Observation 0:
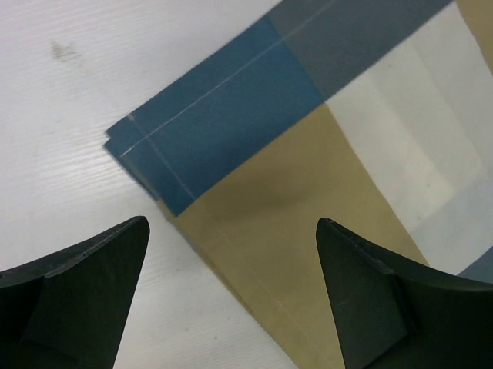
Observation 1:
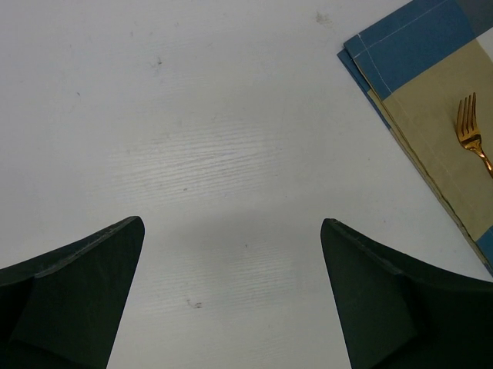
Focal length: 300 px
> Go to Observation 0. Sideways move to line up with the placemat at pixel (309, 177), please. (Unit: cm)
Right by 5.7 cm.
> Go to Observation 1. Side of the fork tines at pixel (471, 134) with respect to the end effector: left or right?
Right.
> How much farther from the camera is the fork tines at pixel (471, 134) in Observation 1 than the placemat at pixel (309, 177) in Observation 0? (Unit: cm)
10.7 cm.
